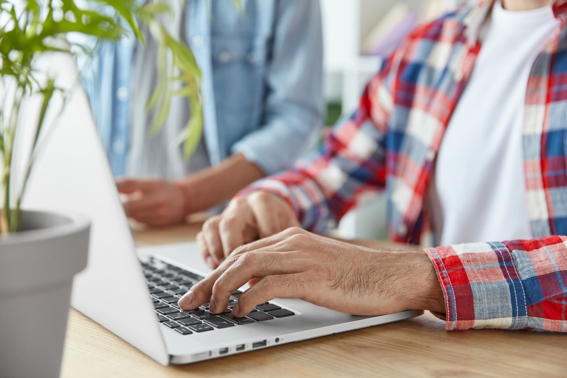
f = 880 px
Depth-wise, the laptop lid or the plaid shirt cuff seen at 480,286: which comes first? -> the laptop lid
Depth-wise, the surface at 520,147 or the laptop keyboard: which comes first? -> the laptop keyboard
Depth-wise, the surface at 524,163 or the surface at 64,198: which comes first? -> the surface at 64,198
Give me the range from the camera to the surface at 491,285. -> 799 millimeters
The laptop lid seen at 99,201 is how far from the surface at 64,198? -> 53 millimeters
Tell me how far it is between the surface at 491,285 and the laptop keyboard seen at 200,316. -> 262 millimeters
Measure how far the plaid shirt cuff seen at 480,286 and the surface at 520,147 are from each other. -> 394 millimeters
